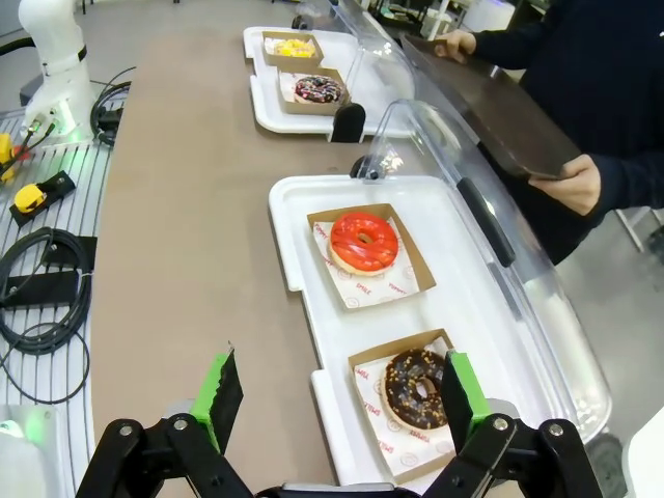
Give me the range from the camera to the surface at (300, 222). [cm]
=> 50.1 centimetres
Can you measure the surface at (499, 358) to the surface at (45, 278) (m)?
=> 0.715 metres
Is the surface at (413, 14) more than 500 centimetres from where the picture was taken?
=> No
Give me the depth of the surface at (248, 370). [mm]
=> 386 millimetres
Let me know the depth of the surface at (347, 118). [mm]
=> 599 millimetres
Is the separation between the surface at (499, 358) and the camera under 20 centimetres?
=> No
